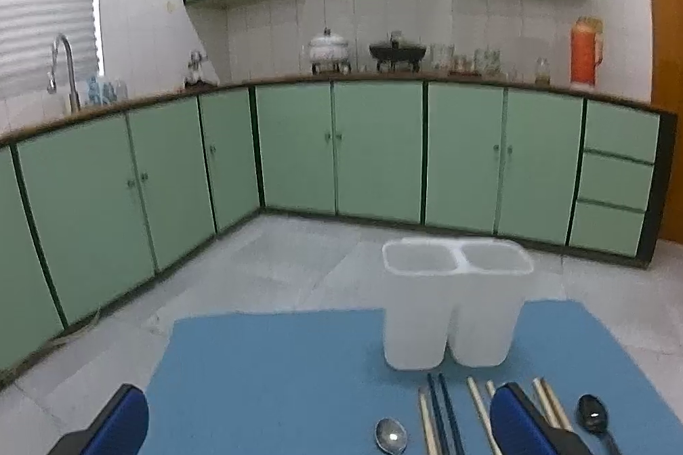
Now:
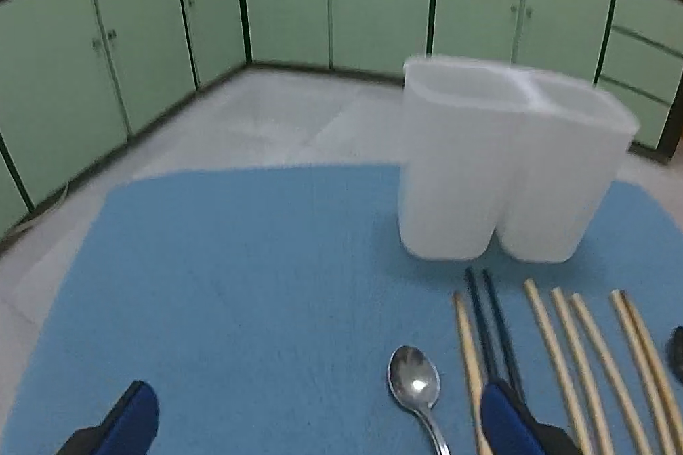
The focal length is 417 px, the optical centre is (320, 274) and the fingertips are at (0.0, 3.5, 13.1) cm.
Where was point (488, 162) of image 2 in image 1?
[432, 307]
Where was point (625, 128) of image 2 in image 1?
[527, 271]
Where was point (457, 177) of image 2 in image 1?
[413, 317]
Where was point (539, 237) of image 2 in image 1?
[475, 351]
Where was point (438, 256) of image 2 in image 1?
[409, 368]
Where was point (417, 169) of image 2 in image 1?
[390, 313]
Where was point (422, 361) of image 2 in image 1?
[396, 426]
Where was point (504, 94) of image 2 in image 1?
[442, 261]
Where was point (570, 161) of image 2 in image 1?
[486, 300]
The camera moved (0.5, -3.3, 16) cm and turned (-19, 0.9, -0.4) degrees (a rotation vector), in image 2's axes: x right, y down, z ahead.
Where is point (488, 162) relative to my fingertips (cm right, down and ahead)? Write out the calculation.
Match in image 1: (432, 307)
Lens distortion: too large to triangulate
Estimated depth ~ 21.7 cm
Right of the camera ~ 9.6 cm
Down from the camera ~ -6.4 cm
From the fingertips = (right, down, depth) - fingertips = (9.6, -6.4, 21.7) - (0.0, 3.5, 13.1) = (9.6, -9.9, 8.6) cm
Between the fingers? no
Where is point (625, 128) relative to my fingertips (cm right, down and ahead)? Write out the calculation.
Match in image 1: (527, 271)
Lens distortion: too large to triangulate
Estimated depth ~ 18.8 cm
Right of the camera ~ 18.2 cm
Down from the camera ~ -8.7 cm
From the fingertips = (right, down, depth) - fingertips = (18.2, -8.7, 18.8) - (0.0, 3.5, 13.1) = (18.2, -12.2, 5.7) cm
Between the fingers? no
